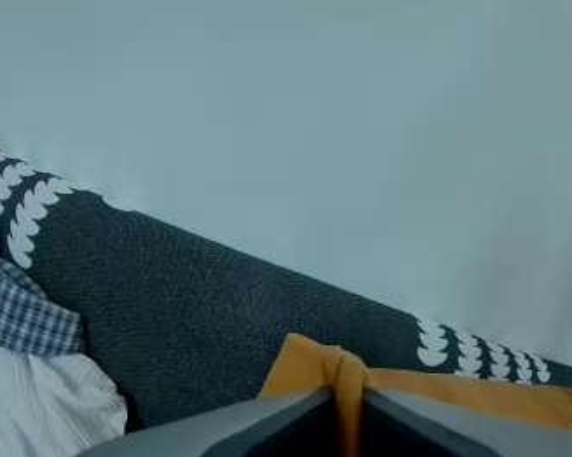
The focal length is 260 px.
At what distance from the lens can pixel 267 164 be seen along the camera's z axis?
26.2 cm

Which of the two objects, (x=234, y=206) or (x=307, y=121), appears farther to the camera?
(x=234, y=206)

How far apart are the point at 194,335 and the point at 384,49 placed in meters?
0.32

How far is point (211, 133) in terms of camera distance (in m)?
0.26

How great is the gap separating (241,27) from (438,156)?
227mm

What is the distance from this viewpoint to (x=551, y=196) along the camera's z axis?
0.735 feet

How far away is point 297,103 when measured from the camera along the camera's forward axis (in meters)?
0.24

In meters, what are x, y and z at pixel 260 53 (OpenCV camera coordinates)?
(-0.028, -0.162, 0.229)

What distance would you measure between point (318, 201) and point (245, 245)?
9.3 centimetres

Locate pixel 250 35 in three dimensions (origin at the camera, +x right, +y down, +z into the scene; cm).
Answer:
(-3.9, -17.8, 22.4)

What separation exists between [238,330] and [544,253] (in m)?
0.40

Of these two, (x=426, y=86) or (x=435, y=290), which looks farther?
(x=435, y=290)

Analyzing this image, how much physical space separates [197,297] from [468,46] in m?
0.35

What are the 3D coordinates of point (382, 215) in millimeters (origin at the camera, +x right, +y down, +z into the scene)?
(101, -15, 264)

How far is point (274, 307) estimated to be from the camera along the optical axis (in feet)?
0.81

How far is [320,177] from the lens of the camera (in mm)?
259

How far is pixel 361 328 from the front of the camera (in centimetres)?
25.0

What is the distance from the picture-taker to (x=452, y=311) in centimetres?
29.1

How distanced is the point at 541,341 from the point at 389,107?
461 millimetres

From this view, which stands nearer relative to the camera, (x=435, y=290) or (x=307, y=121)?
(x=307, y=121)

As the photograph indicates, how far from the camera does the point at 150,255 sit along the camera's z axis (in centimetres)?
24.7
